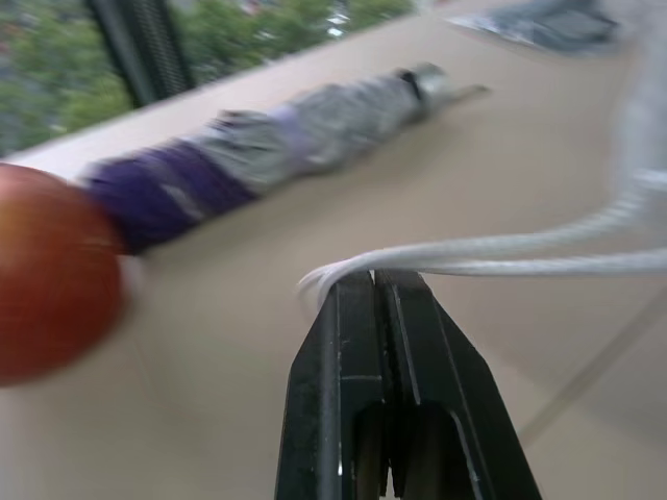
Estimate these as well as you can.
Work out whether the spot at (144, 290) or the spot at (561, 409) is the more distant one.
spot at (144, 290)
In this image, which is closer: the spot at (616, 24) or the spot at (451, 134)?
spot at (451, 134)
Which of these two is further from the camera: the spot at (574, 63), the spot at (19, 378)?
spot at (574, 63)
